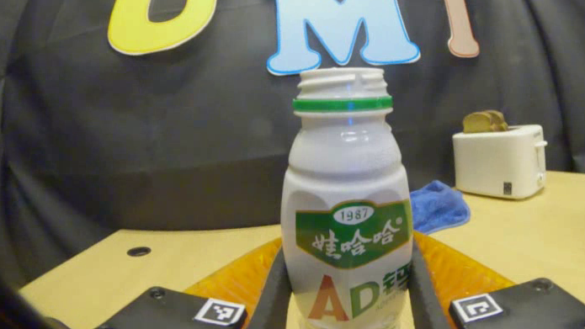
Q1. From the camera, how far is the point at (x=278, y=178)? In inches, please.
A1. 24.4 in

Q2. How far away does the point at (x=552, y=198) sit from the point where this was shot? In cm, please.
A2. 38.0 cm

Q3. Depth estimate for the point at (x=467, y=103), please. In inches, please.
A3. 24.9 in

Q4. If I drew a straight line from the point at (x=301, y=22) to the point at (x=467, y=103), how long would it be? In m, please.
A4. 0.522 m

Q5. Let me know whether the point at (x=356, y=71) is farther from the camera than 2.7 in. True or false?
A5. true

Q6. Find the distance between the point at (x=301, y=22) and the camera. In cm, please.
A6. 54.1 cm

